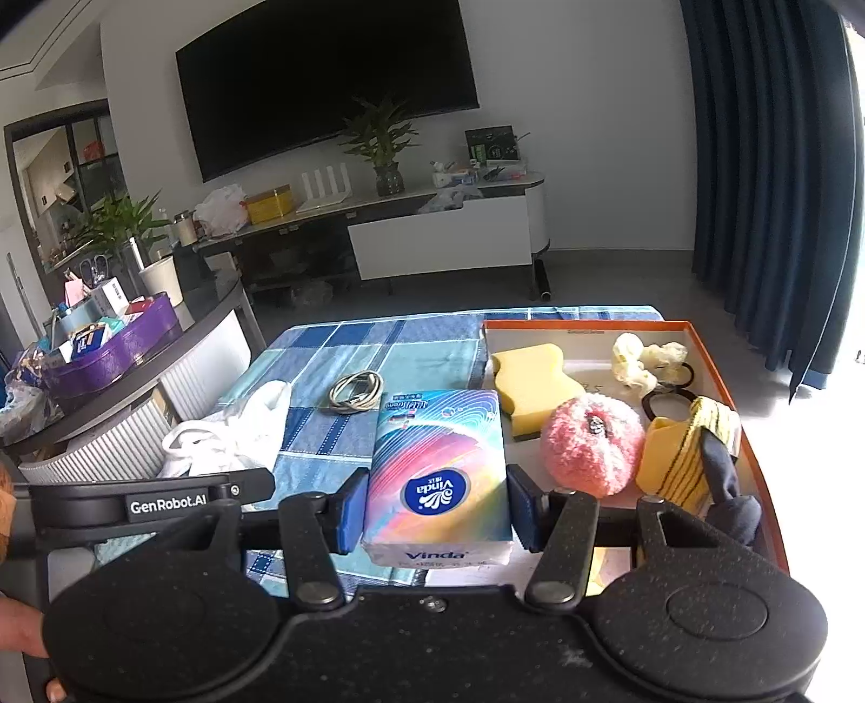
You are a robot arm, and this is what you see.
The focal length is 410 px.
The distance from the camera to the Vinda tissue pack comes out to 4.8 inches.
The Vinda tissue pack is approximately 1.7 inches in width.
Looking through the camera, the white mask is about 7.4 inches away.
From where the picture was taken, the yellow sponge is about 13.4 inches away.
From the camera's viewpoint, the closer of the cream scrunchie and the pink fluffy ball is the pink fluffy ball.
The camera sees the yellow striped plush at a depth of 8.7 inches.
